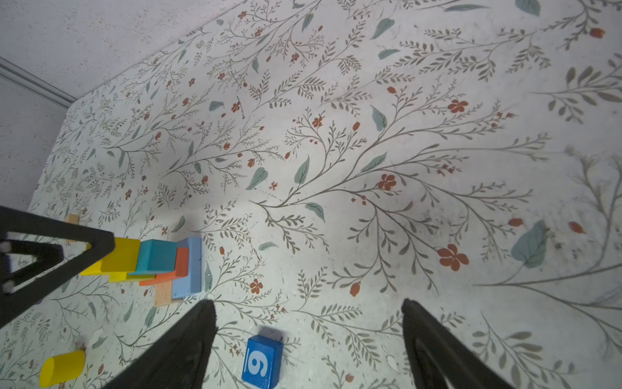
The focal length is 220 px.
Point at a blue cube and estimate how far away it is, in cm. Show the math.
Location: (264, 350)
Edge pixels: (244, 359), (280, 365)
Size in the image = sqrt((280 - 244)^2 + (365 - 359)^2) = 36 px
Physical size: about 3.2 cm
Distance from the camera = focal length * physical size / size in the image = 220 * 3.2 / 36 = 19.6 cm
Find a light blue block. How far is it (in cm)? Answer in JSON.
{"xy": [158, 252], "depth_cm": 22.2}
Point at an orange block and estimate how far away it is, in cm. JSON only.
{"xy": [180, 273], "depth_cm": 23.7}
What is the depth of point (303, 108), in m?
0.27
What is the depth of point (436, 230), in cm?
17.6
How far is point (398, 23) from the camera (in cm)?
25.2
